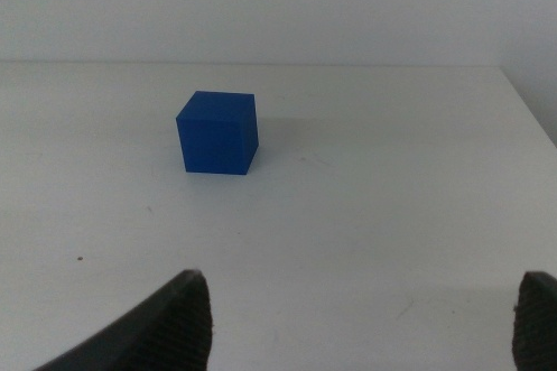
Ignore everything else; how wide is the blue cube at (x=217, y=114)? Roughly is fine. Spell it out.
seven centimetres
